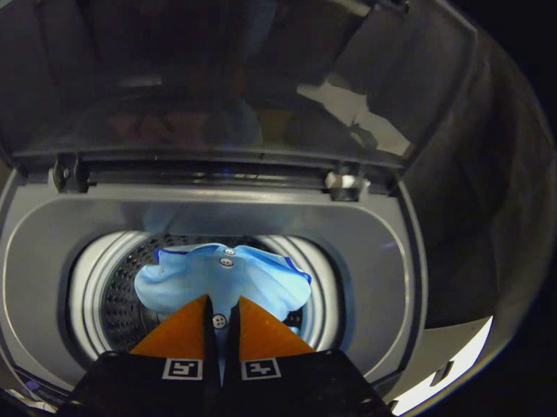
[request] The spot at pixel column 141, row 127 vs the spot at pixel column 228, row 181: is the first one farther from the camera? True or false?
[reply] false
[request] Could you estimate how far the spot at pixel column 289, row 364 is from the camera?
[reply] It's 6.8 centimetres away.
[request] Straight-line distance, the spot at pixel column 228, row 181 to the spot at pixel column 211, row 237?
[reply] About 7.0 centimetres apart.
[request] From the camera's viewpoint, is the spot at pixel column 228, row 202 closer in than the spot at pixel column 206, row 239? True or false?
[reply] true
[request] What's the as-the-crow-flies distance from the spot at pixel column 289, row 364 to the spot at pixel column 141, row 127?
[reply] Straight line: 17.5 centimetres.
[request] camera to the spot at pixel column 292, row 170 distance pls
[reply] I'd estimate 19.3 centimetres.
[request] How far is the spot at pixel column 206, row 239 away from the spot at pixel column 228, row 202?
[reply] Looks like 6.7 centimetres.
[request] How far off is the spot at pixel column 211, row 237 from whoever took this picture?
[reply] Close to 21.2 centimetres.
